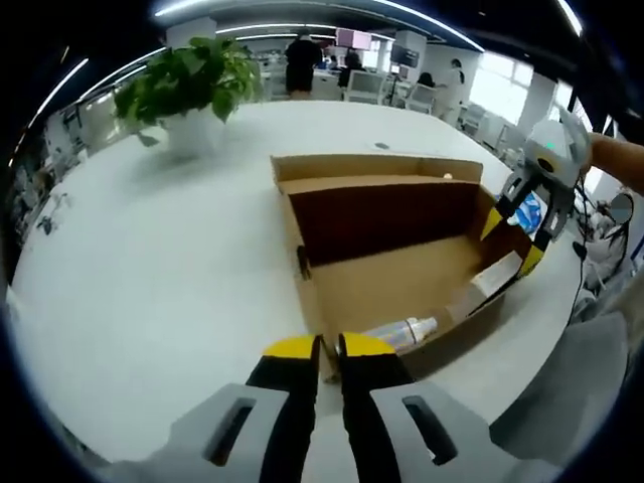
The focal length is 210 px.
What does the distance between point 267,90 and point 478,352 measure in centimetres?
329.7

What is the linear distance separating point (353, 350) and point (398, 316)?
13.8 centimetres

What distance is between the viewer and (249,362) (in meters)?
0.163

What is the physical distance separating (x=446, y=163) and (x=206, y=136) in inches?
20.13

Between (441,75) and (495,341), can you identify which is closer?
(495,341)

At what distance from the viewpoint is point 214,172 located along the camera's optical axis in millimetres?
367

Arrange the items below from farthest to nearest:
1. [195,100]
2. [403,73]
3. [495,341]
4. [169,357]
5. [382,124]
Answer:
1. [403,73]
2. [382,124]
3. [195,100]
4. [495,341]
5. [169,357]

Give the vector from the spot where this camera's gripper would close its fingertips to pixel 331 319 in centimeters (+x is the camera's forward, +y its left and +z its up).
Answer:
(7.7, -0.4, -2.9)

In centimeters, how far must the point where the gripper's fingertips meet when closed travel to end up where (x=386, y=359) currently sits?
5.3

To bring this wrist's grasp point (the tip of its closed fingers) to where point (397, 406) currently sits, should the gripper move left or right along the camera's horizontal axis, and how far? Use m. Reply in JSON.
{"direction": "right", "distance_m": 0.024}

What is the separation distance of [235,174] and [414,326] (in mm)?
377

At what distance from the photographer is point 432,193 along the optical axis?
24.6 cm

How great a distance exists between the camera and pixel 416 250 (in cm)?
27.3

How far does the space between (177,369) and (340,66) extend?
11.668 ft

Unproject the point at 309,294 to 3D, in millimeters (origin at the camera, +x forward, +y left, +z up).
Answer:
(126, 13, -33)

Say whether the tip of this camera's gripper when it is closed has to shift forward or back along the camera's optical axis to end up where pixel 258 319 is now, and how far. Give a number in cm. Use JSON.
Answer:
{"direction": "forward", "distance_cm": 7.0}

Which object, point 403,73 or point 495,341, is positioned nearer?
point 495,341

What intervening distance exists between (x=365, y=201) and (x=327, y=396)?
19.8 centimetres

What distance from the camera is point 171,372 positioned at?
0.136 metres

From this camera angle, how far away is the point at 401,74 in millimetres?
2757

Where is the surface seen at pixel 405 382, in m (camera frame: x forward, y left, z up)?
(0.062, -0.027, -0.052)

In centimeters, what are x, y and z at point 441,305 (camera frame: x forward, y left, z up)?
(21.8, -13.1, -7.8)

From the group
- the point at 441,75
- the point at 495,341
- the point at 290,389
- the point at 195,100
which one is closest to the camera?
the point at 290,389

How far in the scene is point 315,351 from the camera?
8.8 cm

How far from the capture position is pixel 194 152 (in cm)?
39.8

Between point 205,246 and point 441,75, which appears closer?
point 205,246

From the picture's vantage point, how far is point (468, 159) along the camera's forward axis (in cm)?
58.4
